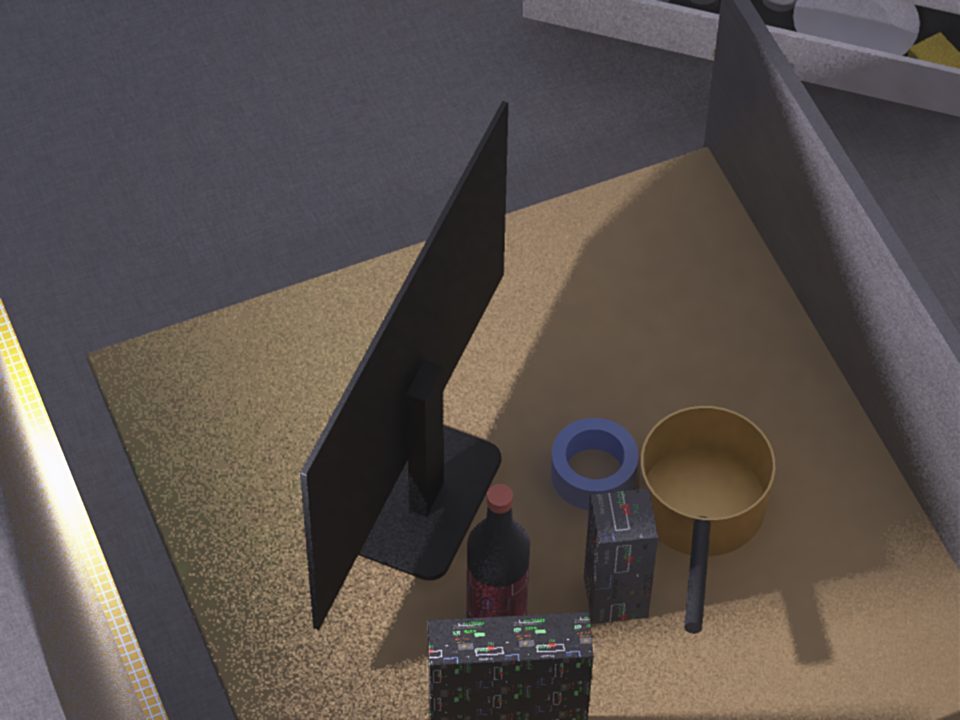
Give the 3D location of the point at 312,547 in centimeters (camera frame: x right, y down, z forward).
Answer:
(-19.1, 21.4, 318.7)

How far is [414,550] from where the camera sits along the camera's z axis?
139.60 inches

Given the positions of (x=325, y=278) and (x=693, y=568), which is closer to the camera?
(x=693, y=568)

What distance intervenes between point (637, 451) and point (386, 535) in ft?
1.115

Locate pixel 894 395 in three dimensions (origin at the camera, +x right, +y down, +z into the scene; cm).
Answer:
(52.9, 4.5, 356.0)

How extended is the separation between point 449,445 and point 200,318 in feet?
1.295

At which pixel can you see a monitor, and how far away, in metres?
(393, 405), 3.321 metres

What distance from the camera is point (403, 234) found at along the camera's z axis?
487.2 cm

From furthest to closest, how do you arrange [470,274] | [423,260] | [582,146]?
[582,146] > [470,274] > [423,260]

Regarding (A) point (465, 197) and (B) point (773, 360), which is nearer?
(A) point (465, 197)

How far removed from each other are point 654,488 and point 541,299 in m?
0.333

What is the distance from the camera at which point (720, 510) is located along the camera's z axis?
3590 mm

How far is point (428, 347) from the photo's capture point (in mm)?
3389

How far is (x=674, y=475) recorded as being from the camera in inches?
142.47

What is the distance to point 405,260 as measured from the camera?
381.3 centimetres

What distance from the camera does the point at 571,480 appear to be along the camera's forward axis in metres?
3.562

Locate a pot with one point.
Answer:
(706, 488)

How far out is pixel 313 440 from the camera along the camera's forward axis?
3.649m

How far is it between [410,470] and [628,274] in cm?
49.2
